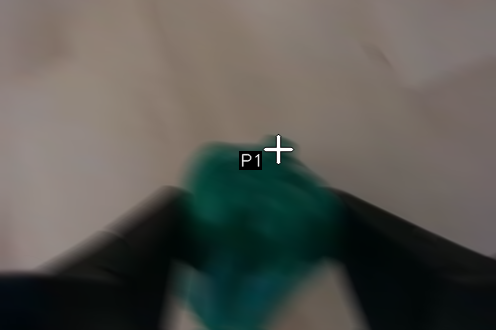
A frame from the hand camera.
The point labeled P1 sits 0.02 m from the gripper's fingertips.
